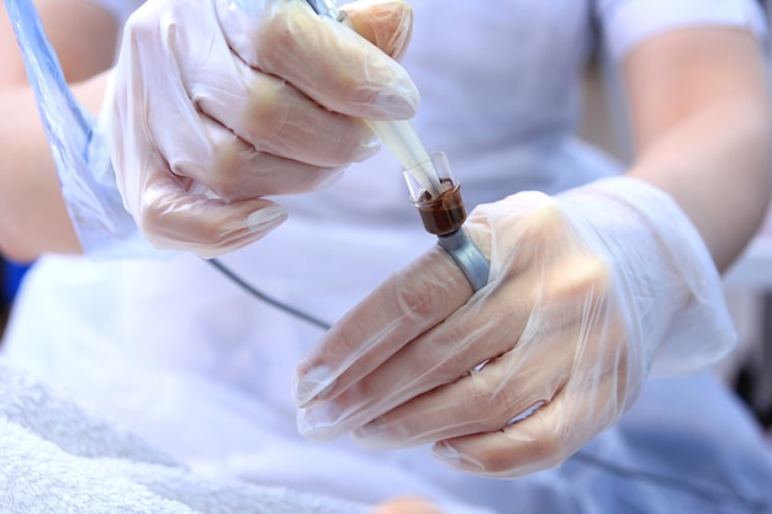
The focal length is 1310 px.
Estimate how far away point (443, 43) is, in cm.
78.6
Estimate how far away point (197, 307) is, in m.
0.776
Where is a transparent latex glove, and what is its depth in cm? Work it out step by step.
Location: (523, 333)
Endpoints: (301, 425), (708, 255)
Apparent size = √((708 - 301)² + (425 - 255)²) = 441 px
Physical size ≈ 19.0 cm
Distance from the camera = focal length · physical size / apparent size = 1310 · 19.0 / 441 = 56.4 cm
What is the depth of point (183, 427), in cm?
71.1
